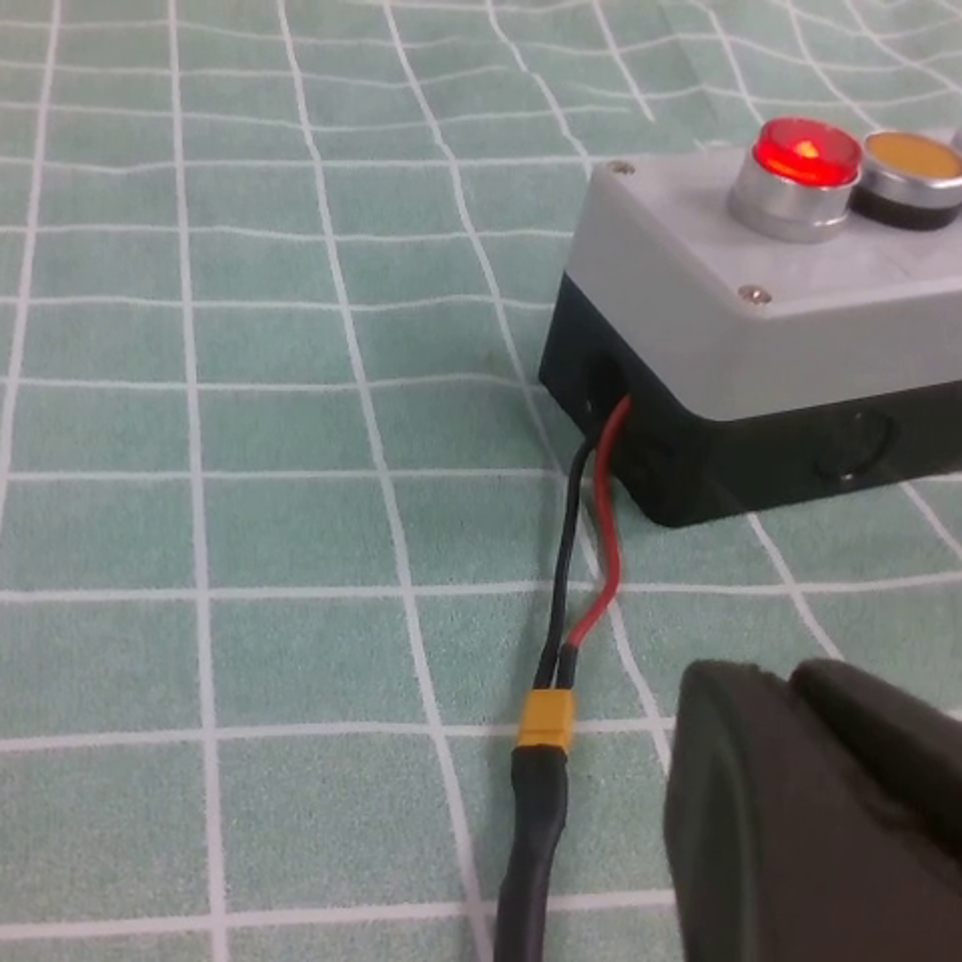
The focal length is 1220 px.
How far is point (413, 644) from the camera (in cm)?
28.7
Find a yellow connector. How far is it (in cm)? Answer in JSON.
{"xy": [550, 706], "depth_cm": 26.6}
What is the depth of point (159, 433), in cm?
34.4
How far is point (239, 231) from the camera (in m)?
0.429
